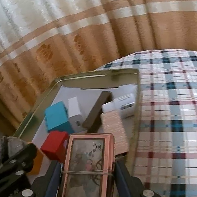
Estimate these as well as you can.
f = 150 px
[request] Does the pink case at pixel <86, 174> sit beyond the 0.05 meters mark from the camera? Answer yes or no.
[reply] Yes
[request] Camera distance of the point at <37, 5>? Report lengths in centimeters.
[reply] 51.4 centimeters
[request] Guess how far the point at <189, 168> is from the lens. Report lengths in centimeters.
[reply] 15.6 centimeters
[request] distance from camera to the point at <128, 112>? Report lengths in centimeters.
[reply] 23.2 centimeters
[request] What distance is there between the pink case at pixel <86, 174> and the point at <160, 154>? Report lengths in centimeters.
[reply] 13.3 centimeters
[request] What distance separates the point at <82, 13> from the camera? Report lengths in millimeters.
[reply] 510 millimeters
